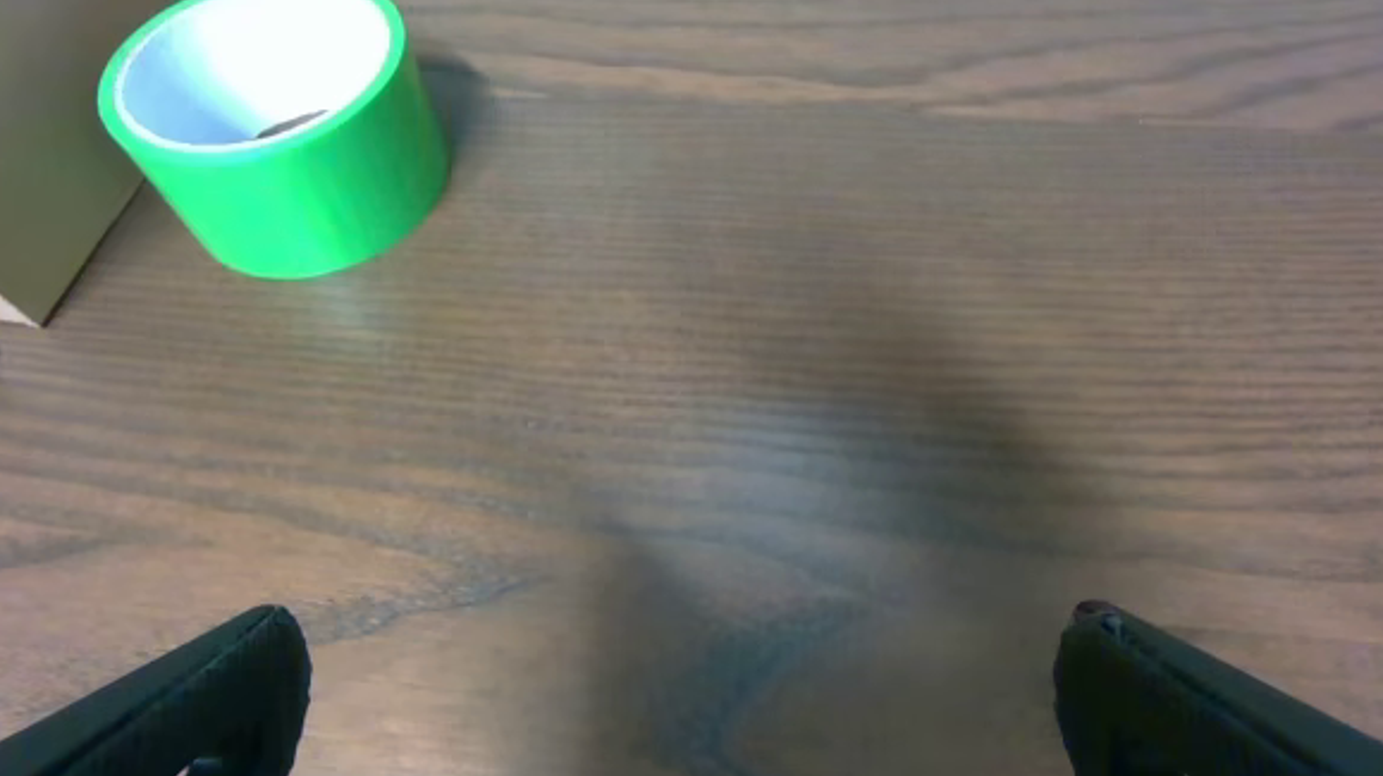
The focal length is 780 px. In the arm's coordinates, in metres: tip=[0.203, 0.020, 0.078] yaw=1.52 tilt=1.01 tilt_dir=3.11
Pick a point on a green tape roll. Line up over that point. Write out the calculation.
Green tape roll: pixel (263, 111)
Where the gripper would land: (685, 765)
Gap right in the picture ≈ -0.148 m
Gap up in the picture ≈ 0.203 m
Picture right, in the arm's axes = (cos(yaw), sin(yaw)) = (cos(1.52), sin(1.52)) = (0.051, 0.999)
Picture up, in the arm's axes = (-sin(yaw), cos(yaw)) = (-0.999, 0.051)
Move = gap right * picture right + gap up * picture up = -0.148 * (0.051, 0.999) + 0.203 * (-0.999, 0.051) = (-0.210, -0.137) m
Target = tip + move = (0.203, 0.020) + (-0.210, -0.137) = (-0.007, -0.117) m
Distance to move = sqrt((-0.210)^2 + (-0.137)^2) = 0.251 m
Lined up before moving (within 0.02 m)? 0.251 >= 0.02, so no
